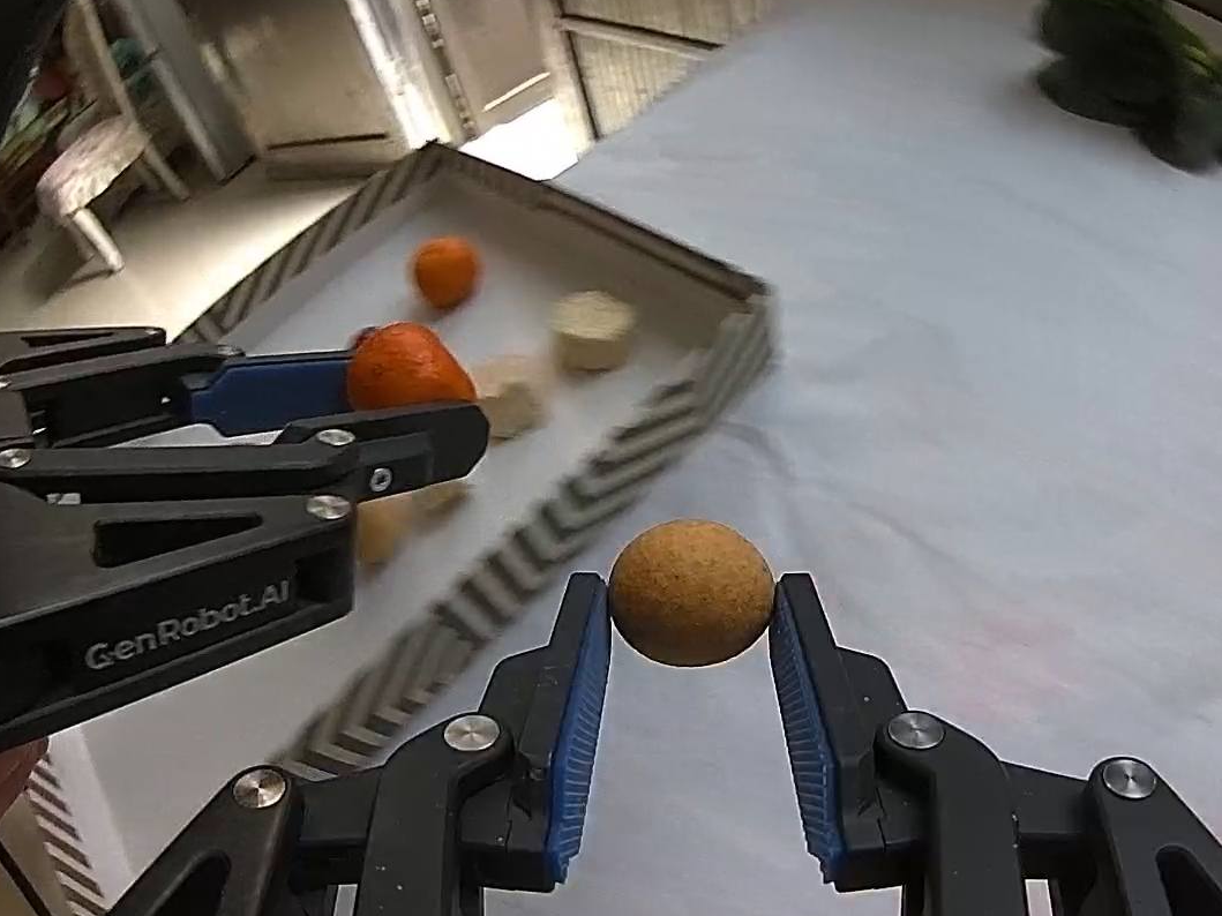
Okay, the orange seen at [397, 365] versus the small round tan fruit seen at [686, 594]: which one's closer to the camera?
That's the small round tan fruit.
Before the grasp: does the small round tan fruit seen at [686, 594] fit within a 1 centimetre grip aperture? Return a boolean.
false
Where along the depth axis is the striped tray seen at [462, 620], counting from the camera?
19.2 centimetres or so.
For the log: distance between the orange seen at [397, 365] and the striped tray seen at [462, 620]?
Close to 7.9 centimetres.
